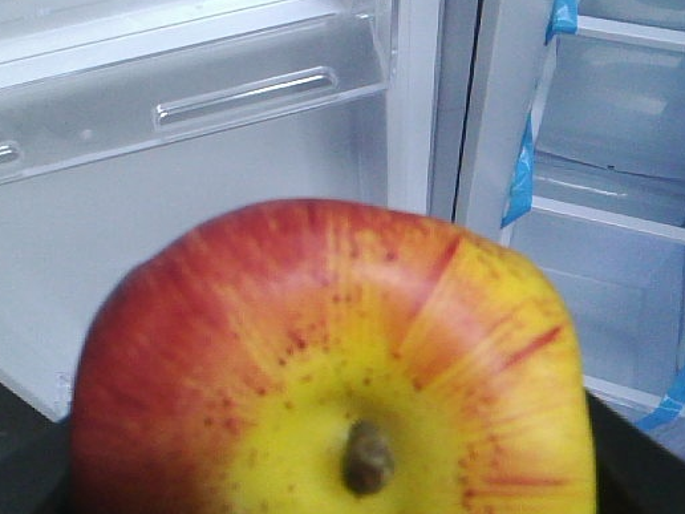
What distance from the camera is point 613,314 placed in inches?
47.41

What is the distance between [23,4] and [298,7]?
11.8cm

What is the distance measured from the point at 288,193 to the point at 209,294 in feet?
1.23

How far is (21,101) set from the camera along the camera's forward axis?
28.1 cm

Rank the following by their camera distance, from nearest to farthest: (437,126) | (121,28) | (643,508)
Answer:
(643,508), (121,28), (437,126)

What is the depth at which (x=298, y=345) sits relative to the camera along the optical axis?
81 millimetres

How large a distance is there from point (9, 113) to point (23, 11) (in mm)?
47

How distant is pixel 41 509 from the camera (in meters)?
0.07

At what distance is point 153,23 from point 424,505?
276mm

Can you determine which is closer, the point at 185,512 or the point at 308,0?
the point at 185,512

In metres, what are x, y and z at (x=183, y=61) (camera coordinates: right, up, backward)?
(-0.070, 0.086, -0.288)

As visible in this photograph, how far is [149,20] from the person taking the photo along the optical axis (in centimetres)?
29.9

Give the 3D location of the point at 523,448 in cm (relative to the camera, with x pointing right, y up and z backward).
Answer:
(2.2, -2.3, -7.9)

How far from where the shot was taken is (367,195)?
0.46m

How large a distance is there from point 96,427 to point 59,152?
21.5 cm

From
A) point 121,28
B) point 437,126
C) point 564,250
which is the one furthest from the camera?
point 564,250

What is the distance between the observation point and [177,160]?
39.8 centimetres

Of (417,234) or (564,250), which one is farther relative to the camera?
(564,250)

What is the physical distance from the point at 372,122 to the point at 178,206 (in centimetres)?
14.0

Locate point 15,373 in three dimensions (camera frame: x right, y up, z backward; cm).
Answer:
(-23.4, -8.3, -47.8)

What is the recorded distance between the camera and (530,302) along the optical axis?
8.7cm

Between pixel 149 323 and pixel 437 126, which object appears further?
pixel 437 126

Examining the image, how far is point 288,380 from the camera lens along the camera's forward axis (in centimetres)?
8.0
